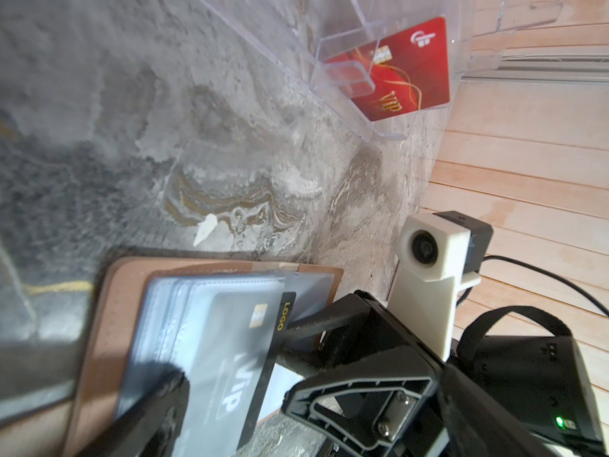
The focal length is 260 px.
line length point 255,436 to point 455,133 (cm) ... 73.2
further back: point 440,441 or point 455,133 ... point 455,133
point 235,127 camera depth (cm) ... 9.8
